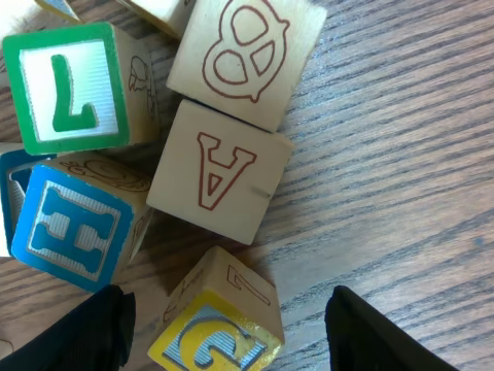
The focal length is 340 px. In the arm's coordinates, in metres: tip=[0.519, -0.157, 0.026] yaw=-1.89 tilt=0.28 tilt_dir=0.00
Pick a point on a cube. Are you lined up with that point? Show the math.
Cube: at (78, 66)
Where the gripper would land: (215, 304)
Offset right in the picture ≈ -0.034 m
Offset up in the picture ≈ 0.064 m
Picture right, in the arm's axes = (cos(yaw), sin(yaw)) = (cos(-1.89), sin(-1.89)) = (-0.314, -0.949)
Picture up, in the arm's axes = (-sin(yaw), cos(yaw)) = (0.949, -0.314)
Move = offset right × picture right + offset up × picture up = -0.034 × (-0.314, -0.949) + 0.064 × (0.949, -0.314) = (0.071, 0.012) m
Target = tip + move = (0.519, -0.157) + (0.071, 0.012) = (0.590, -0.145) m
Distance to move = √(0.071² + 0.012²) = 0.072 m
Lined up (within 0.02 m)? 0.072 ≥ 0.02, so no
